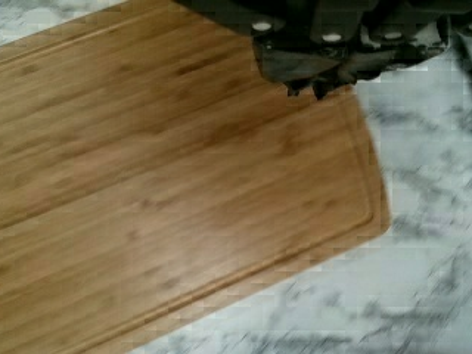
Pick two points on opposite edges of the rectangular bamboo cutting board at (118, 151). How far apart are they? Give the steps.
Actual size: about 29.7 cm
Edges: (72, 23), (181, 324)
Size in the image = sqrt((181 - 72)^2 + (324 - 23)^2) = 320 px
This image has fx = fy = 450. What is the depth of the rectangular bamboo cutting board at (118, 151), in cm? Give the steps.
Depth = focal length * actual size / size in the image = 450 * 29.7 / 320 = 41.8 cm
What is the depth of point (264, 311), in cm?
41.6
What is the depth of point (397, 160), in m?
0.449
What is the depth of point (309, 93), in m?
0.435
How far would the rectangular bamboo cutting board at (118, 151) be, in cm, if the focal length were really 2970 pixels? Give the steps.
Depth = focal length * actual size / size in the image = 2970 * 29.7 / 320 = 275.7 cm
